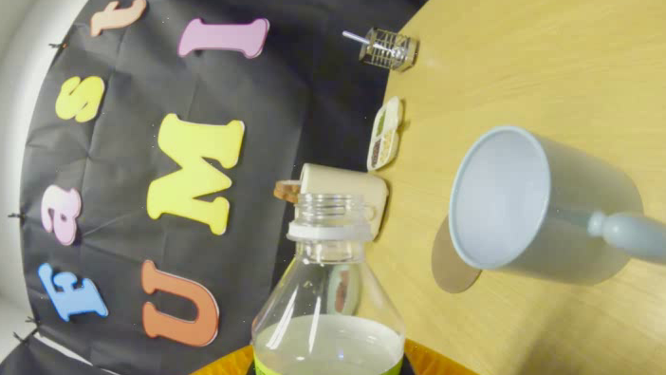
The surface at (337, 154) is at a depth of 32 inches.
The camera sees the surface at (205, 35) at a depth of 30 inches.
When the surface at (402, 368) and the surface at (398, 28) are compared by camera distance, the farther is the surface at (398, 28).
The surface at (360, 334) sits 4 inches from the camera.
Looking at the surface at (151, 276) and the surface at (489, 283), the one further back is the surface at (151, 276).
